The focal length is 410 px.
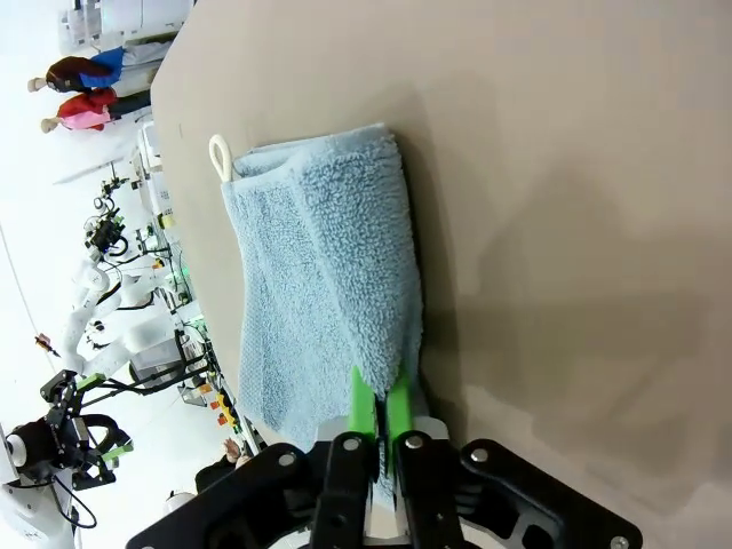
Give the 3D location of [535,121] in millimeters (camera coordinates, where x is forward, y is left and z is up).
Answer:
(90, -41, 39)

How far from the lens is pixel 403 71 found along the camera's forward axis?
0.392 feet

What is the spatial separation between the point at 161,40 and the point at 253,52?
4.433 meters

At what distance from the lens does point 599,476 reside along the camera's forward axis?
103mm

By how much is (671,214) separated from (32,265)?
205.67 inches

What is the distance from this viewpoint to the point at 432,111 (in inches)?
4.57

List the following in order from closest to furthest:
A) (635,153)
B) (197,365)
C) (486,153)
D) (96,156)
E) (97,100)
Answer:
(635,153), (486,153), (197,365), (97,100), (96,156)

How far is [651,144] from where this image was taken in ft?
0.222

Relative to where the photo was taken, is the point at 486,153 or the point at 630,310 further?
the point at 486,153

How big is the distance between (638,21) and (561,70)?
0.076 ft

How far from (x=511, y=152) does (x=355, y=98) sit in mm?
71

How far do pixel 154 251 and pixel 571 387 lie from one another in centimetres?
373.3

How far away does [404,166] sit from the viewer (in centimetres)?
13.5

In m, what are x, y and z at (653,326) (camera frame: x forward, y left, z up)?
(0.080, -0.066, -0.010)

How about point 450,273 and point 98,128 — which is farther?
point 98,128

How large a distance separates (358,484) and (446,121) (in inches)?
3.93

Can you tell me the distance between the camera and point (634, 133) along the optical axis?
7.0cm

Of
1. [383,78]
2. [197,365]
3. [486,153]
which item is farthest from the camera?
[197,365]

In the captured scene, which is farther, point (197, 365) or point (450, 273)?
point (197, 365)

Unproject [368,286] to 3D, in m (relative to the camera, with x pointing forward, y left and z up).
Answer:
(0.127, 0.000, -0.001)

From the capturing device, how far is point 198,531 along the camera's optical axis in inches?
2.79

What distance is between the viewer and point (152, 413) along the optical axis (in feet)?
11.109

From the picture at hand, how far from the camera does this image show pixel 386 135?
12.2cm
